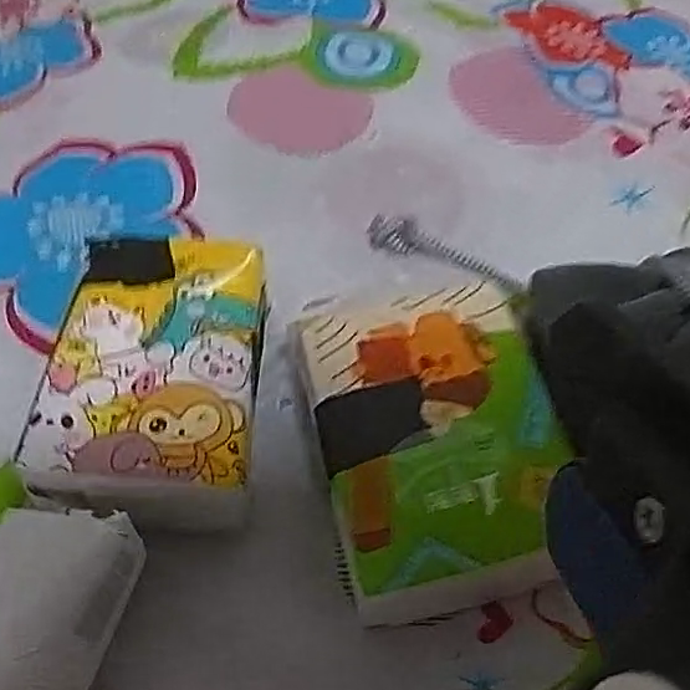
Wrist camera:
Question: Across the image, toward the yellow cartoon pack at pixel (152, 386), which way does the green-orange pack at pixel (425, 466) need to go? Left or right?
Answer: left

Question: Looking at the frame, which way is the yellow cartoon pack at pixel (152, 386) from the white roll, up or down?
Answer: up

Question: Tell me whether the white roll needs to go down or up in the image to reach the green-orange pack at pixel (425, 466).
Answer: up

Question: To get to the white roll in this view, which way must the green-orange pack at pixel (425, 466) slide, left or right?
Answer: left

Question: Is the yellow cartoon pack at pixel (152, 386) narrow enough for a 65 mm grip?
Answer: Yes.

